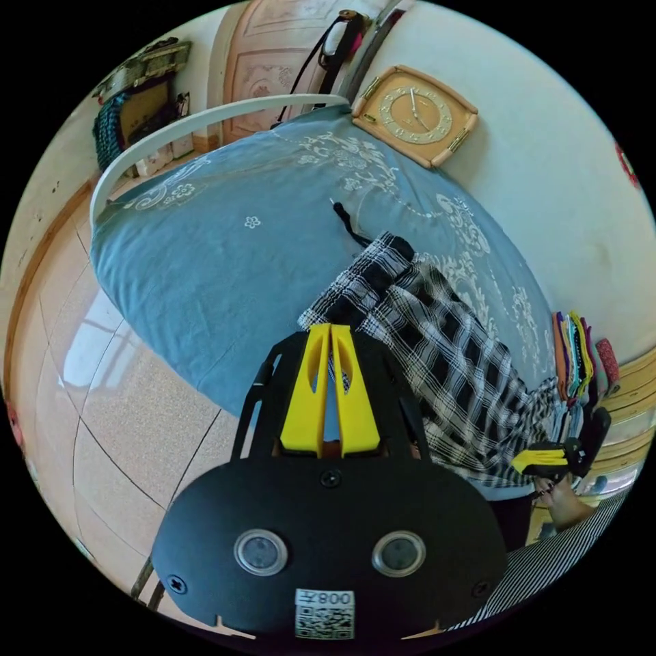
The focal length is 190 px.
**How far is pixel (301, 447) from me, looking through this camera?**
61 millimeters

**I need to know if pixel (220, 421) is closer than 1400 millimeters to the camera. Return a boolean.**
true

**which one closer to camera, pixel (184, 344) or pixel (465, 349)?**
pixel (184, 344)

